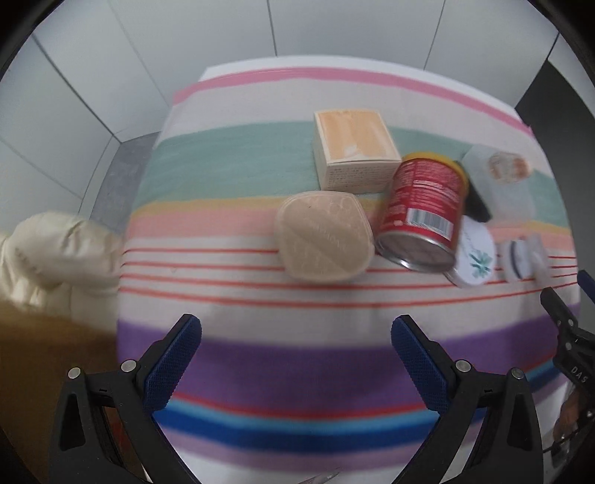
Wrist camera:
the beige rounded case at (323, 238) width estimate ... 0.066 m
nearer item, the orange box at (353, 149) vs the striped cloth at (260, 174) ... the orange box
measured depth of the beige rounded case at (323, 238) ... 0.154 m
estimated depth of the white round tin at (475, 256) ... 0.130 m
